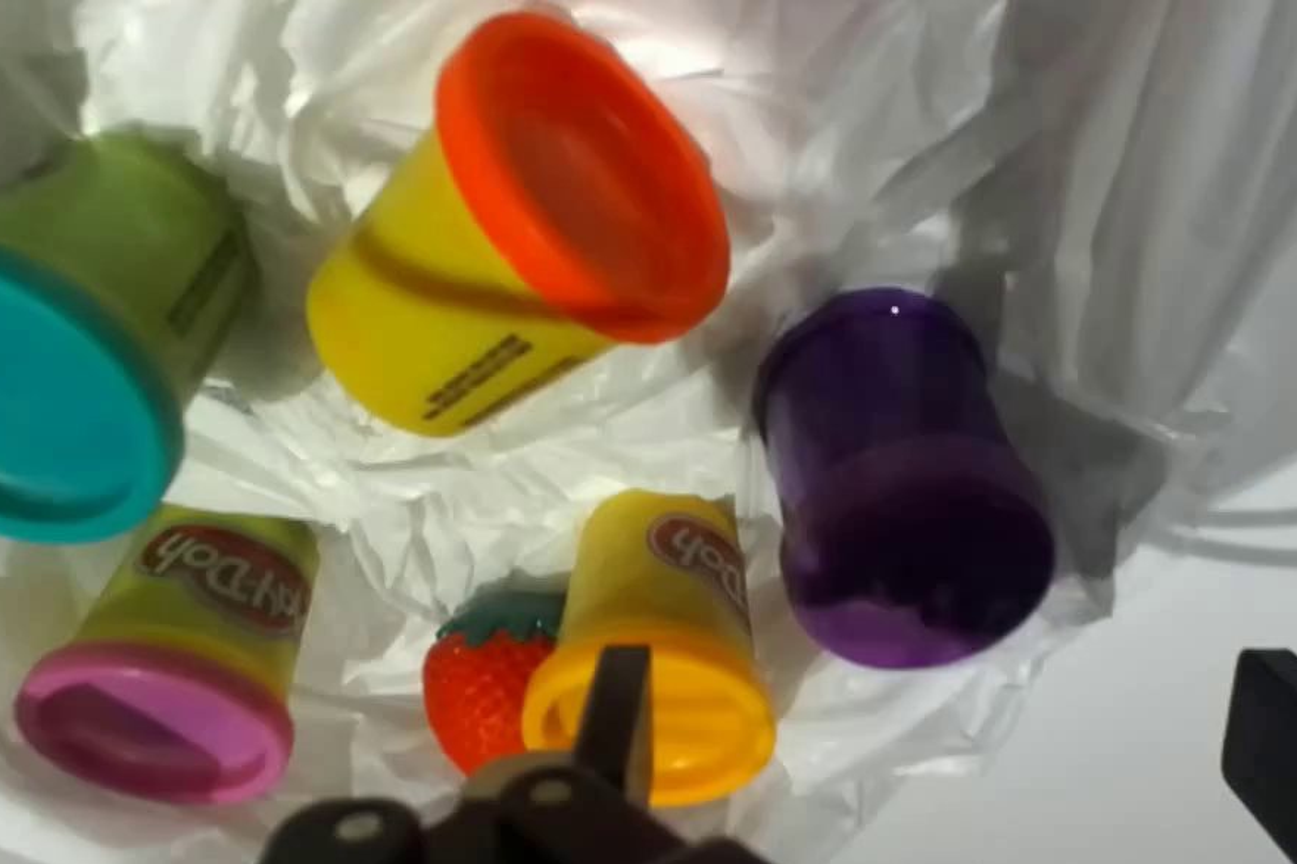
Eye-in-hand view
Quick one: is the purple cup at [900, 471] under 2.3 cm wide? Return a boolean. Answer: False
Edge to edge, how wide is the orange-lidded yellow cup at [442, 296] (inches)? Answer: I'd estimate 1.8 in.
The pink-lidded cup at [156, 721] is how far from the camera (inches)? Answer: The depth is 8.3 in.
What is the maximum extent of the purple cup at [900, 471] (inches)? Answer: My estimate is 2.7 in.
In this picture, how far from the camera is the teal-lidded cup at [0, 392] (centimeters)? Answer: I'd say 15.2 cm.
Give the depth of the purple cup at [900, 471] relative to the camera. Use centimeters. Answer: Roughly 16.3 cm from the viewpoint.
